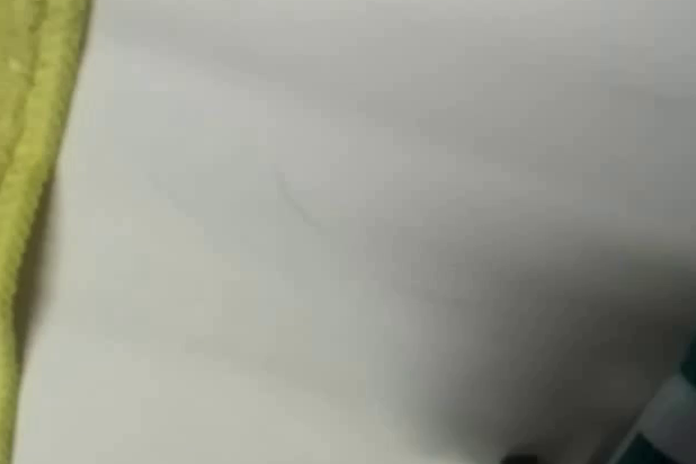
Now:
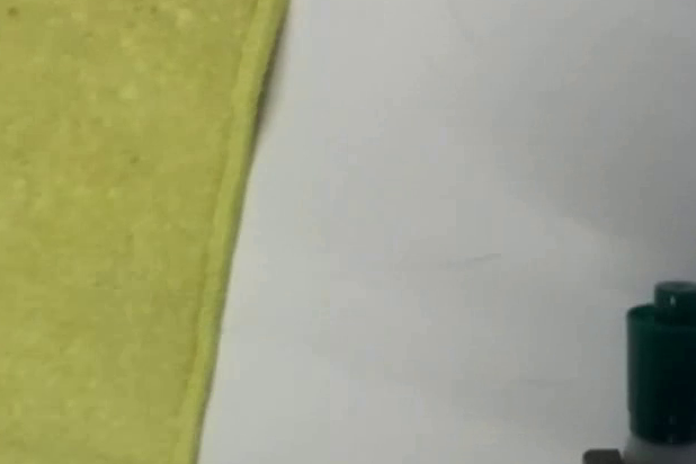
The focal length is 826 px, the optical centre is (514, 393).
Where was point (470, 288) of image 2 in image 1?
out of view
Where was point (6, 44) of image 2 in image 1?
out of view
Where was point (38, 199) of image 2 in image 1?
out of view
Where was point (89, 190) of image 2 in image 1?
out of view
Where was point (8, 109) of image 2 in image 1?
out of view
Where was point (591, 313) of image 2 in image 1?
out of view
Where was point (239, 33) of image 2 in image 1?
out of view
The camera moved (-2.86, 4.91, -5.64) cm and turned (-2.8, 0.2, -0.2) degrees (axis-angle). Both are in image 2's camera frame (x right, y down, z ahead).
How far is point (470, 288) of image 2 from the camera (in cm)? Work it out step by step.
Match in image 1: out of view, so can't triangulate
Depth ≈ 23.1 cm
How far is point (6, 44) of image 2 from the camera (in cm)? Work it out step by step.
Match in image 1: out of view, so can't triangulate
Depth ≈ 20.6 cm
